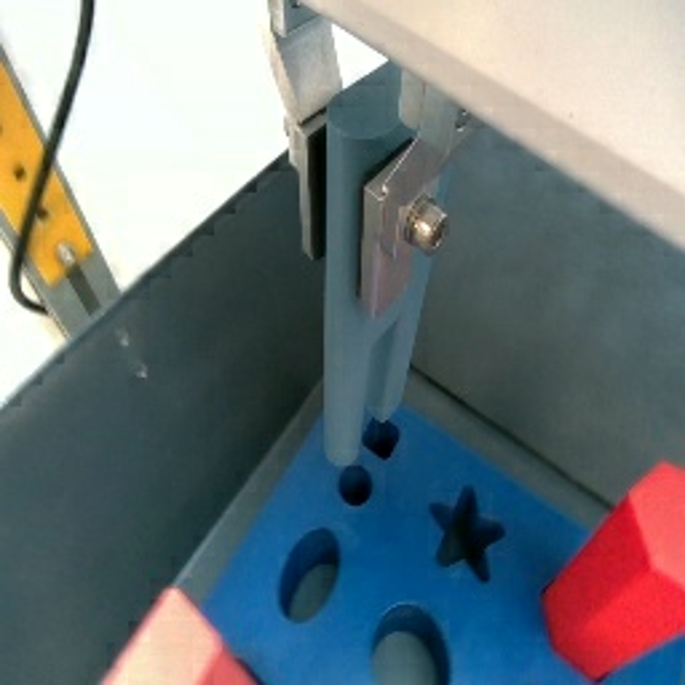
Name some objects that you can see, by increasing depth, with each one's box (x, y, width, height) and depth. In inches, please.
- red block: [104, 589, 153, 96], 5.6 in
- red block: [543, 463, 142, 217], 6.6 in
- blue shape sorting board: [203, 409, 482, 276], 10.1 in

